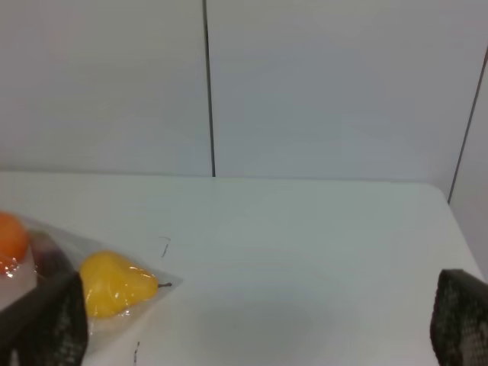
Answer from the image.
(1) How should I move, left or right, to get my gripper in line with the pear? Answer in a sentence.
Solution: To reach the pear, the hand has to go left.
